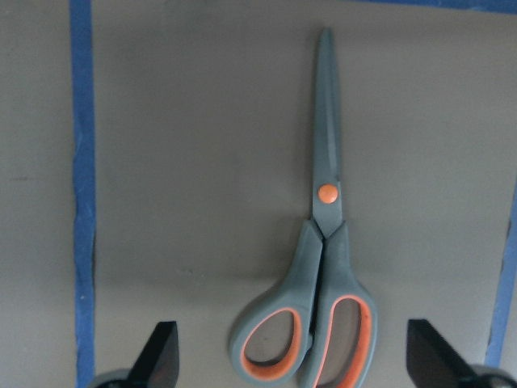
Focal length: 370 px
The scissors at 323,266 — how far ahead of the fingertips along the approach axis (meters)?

approx. 0.041 meters

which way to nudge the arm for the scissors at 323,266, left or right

right

